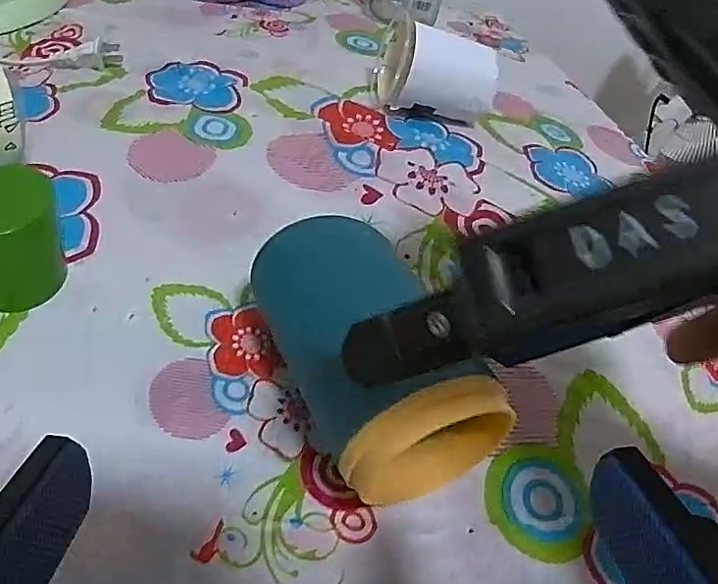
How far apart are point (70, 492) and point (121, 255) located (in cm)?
19.7

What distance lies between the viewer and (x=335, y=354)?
0.645 ft

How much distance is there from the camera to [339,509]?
21.3cm

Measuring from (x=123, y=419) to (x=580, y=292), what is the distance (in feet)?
0.596

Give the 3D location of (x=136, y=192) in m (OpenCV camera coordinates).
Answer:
(-0.122, -0.054, 0.312)

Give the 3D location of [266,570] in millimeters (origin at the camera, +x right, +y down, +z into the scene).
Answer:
(-31, 96, 190)

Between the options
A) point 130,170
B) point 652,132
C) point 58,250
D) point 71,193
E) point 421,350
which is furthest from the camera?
point 652,132

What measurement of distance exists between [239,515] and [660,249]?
6.60 inches

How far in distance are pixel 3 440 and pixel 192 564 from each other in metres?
0.088

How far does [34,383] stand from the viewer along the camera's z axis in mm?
218

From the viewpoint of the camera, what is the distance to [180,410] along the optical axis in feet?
0.747

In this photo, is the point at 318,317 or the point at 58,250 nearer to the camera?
the point at 318,317

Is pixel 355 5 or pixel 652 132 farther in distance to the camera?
pixel 652 132

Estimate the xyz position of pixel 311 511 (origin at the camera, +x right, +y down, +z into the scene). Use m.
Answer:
(-0.017, 0.080, 0.210)

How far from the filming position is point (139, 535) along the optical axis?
18.8 cm

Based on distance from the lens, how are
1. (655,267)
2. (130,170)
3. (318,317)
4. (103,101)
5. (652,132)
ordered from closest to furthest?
1. (655,267)
2. (318,317)
3. (130,170)
4. (103,101)
5. (652,132)

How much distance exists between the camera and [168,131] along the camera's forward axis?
360 millimetres

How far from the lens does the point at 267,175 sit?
0.347 m

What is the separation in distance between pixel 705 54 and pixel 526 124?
1.275 feet

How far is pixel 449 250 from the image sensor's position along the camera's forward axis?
33.3 centimetres

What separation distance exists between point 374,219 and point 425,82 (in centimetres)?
12.7

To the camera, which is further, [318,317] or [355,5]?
[355,5]

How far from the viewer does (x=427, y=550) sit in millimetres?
207
